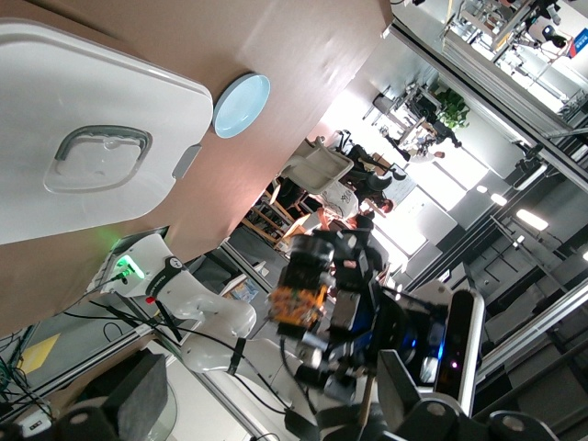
1. Please compute the straight-line distance between the point at (330, 352) and the box at (55, 83). I need it in mm. Format: JSON
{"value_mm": 340}
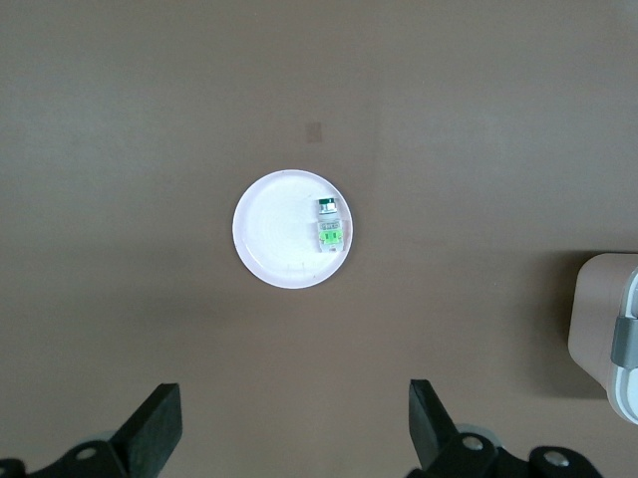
2. Please compute the straight-line distance between the saucer at (274, 234) and the component at (327, 224). I need it in mm. Format: JSON
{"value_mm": 87}
